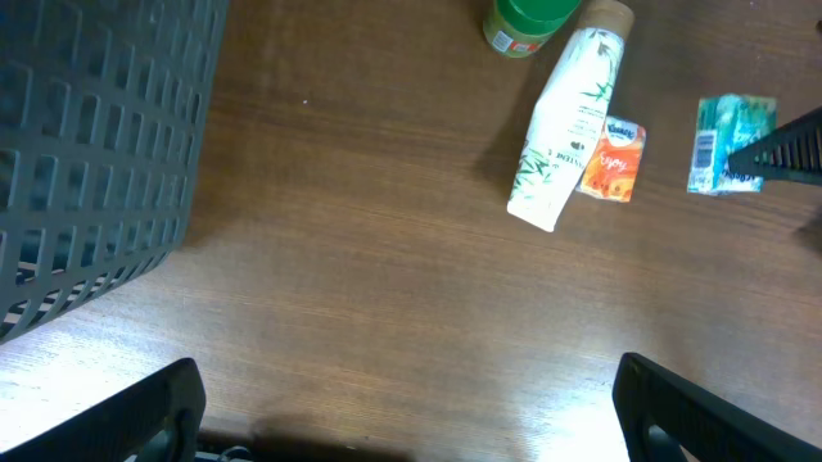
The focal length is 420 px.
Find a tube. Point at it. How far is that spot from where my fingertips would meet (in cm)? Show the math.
Where the fingertips would meet: at (409, 379), depth ≈ 9.5 cm
Tube: at (574, 98), depth ≈ 38.5 cm
Forward = object depth - fingertip depth = 38.5 - 9.5 = 29.0 cm
Right of the fingertips ≈ 15.1 cm
Down from the fingertips ≈ -15.8 cm
Total distance = √(forward² + right² + down²) = √(29.0² + 15.1² + (-15.8)²) = 36.3 cm
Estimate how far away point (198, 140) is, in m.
0.395
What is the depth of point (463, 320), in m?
0.427
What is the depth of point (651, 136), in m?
0.426
